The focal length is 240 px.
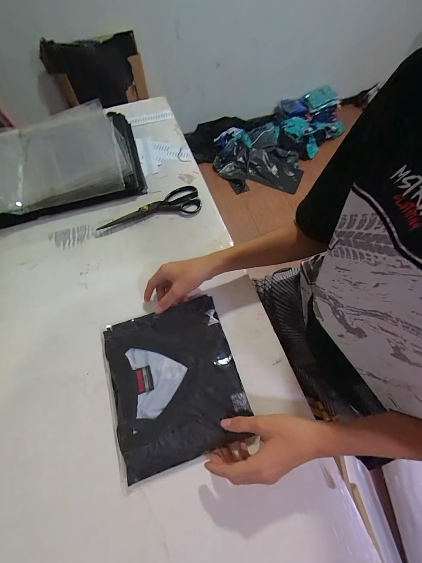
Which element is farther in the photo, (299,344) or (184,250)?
(184,250)

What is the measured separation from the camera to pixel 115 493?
35.4cm

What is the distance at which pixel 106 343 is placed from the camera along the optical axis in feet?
1.390

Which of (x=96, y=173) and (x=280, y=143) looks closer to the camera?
(x=96, y=173)

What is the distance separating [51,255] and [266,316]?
48.5 cm

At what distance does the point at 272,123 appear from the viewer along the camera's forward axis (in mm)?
1758

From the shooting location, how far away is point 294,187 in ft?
5.576

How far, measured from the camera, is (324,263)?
0.368 metres

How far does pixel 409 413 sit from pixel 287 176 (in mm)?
1704

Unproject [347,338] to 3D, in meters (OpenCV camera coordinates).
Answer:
(0.195, 0.081, 0.342)

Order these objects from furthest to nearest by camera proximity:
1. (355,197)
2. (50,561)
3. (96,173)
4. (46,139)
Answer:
(46,139) > (96,173) > (50,561) > (355,197)

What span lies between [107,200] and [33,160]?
7.92 inches

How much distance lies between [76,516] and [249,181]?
1805 millimetres

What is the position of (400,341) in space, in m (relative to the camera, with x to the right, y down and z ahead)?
(0.213, 0.068, 0.269)

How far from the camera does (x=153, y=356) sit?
421 mm

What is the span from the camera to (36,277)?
1.667ft

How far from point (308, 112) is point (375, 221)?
189.7 centimetres

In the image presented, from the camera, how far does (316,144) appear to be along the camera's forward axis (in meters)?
1.727

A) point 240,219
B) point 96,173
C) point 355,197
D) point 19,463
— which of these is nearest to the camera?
point 355,197

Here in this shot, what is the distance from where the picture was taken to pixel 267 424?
32.0cm

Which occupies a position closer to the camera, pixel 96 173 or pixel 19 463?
pixel 19 463

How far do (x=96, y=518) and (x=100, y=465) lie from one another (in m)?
0.061

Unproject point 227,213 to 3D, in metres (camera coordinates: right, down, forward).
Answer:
(0.111, -0.468, 1.663)
